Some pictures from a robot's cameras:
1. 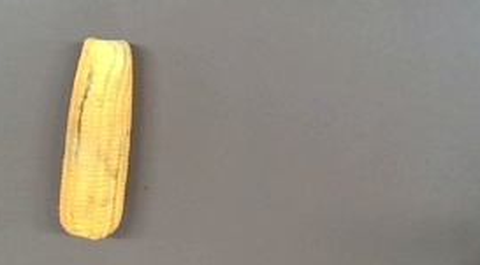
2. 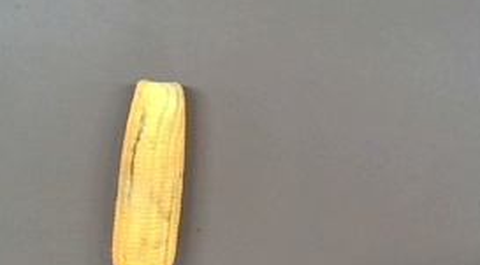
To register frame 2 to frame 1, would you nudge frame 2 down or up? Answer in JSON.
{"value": "up"}
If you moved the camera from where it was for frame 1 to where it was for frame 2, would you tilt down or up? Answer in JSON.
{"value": "up"}
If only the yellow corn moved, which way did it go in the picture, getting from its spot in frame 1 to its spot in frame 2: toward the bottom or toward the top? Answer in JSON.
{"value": "toward the bottom"}
